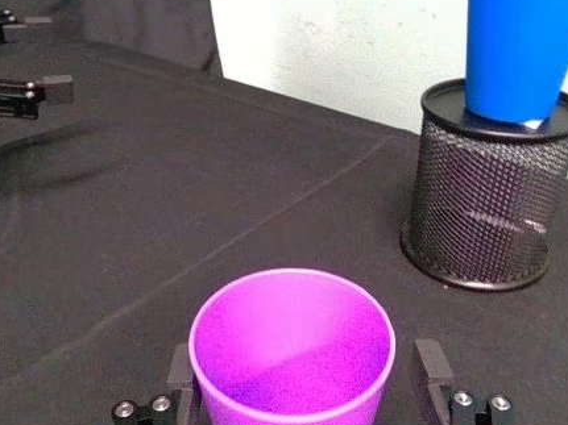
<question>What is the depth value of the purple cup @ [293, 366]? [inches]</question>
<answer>about 8.2 in</answer>
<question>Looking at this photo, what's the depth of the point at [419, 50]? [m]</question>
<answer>about 0.753 m</answer>
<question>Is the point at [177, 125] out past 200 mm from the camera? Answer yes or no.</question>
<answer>yes</answer>
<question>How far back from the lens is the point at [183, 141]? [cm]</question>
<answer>about 48.2 cm</answer>
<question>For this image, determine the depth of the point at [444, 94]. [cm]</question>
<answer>about 30.2 cm</answer>
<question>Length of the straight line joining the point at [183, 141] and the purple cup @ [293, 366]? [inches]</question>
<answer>about 12.5 in</answer>
